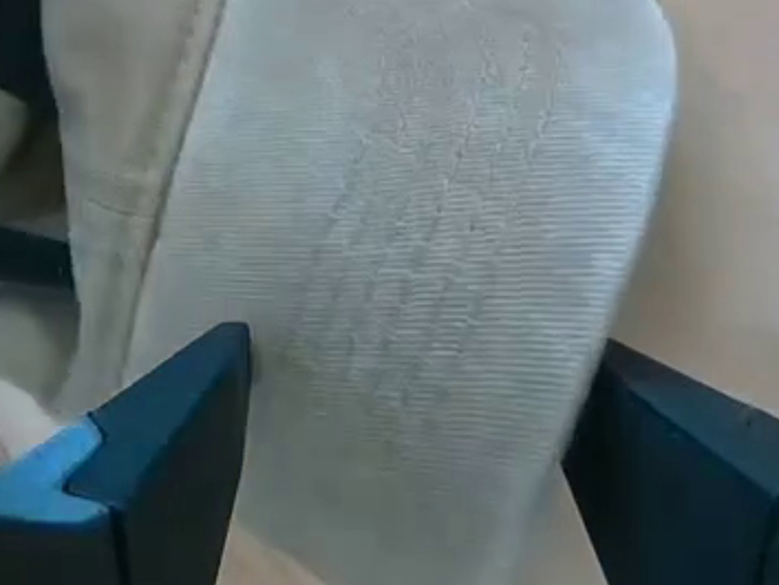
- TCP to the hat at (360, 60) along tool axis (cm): 1.7
